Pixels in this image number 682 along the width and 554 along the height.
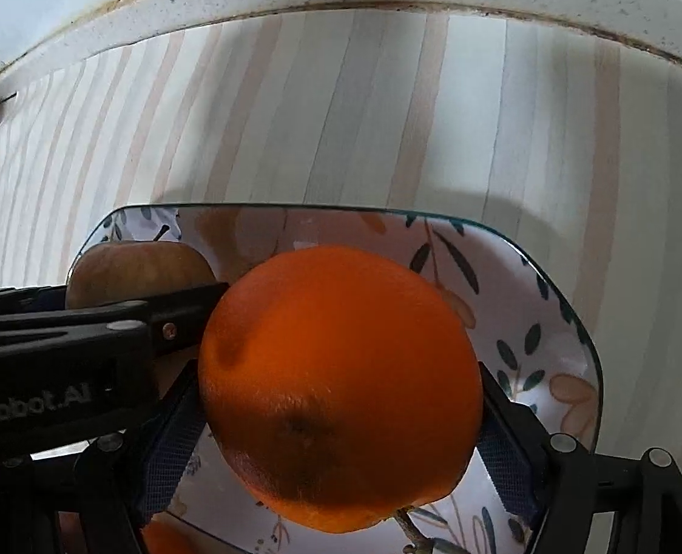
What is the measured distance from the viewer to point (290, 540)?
141mm

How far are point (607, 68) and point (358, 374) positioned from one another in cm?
17.2

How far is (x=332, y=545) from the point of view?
13.7 cm

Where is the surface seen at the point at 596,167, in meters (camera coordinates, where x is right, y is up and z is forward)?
(0.106, 0.045, 0.125)

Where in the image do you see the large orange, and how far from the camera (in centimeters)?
(340, 388), 7.8 centimeters

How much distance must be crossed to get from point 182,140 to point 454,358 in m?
0.191

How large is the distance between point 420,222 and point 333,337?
0.190ft

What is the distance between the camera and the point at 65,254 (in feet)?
0.766

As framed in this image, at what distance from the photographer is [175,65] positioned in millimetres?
203

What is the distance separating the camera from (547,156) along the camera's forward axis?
132 millimetres

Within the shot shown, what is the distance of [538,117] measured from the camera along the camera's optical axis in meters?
0.133

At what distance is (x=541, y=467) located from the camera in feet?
0.210

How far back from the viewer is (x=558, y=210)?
13.0 centimetres

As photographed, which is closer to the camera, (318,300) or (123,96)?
(318,300)

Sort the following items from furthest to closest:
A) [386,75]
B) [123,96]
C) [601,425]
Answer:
1. [123,96]
2. [386,75]
3. [601,425]

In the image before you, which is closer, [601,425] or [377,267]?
[377,267]

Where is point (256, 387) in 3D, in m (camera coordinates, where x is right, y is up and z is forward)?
(-0.019, -0.026, 0.083)

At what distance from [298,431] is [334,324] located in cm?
2.6
